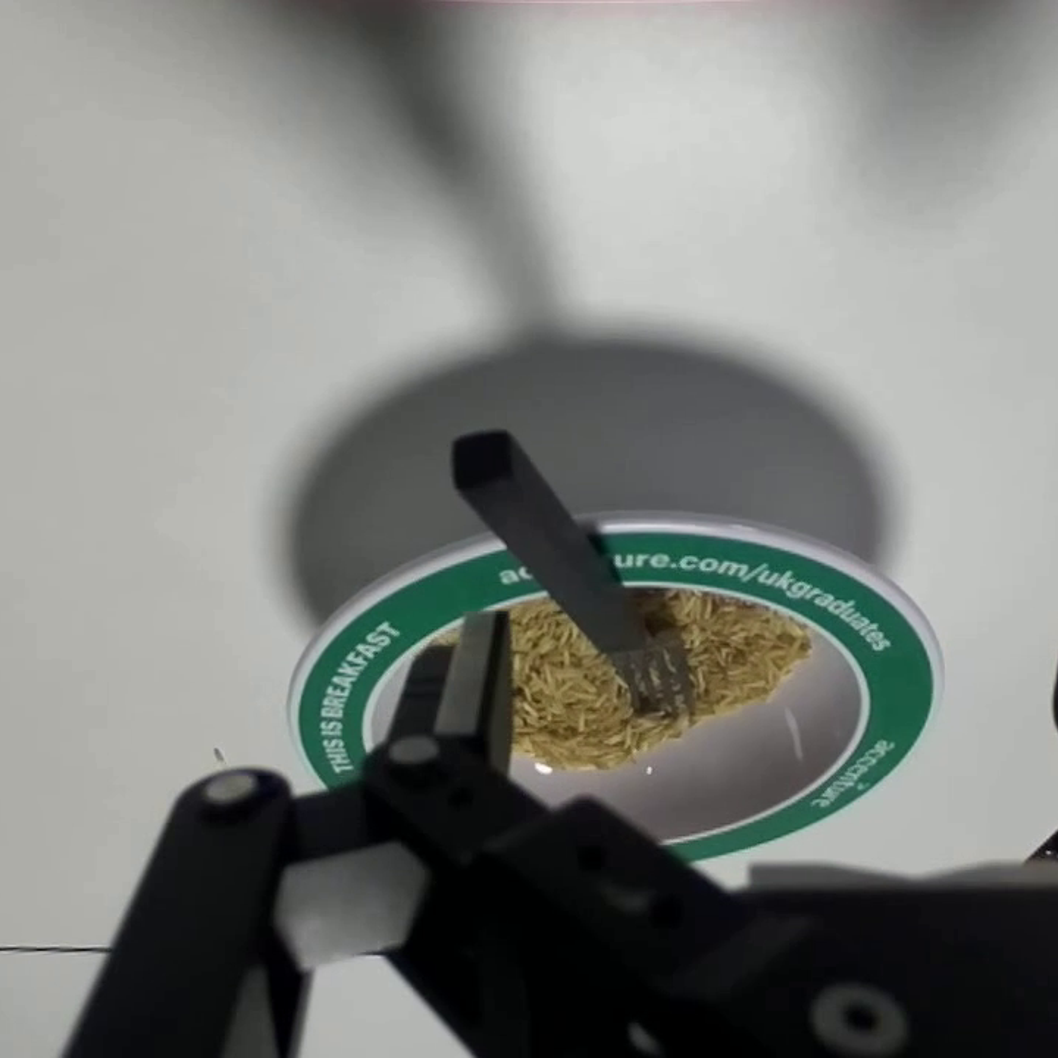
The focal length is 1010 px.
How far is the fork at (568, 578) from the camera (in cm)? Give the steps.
True size ≈ 1.3 cm
Edge pixels: (548, 595), (604, 550)
Size in pixels = √((604 − 548)² + (595 − 550)²) = 72 px
Depth = focal length × true size / size in pixels = 1010 × 1.3 / 72 = 18.2 cm
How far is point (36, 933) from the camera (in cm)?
45.6
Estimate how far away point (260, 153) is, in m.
0.190
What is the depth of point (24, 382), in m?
0.228
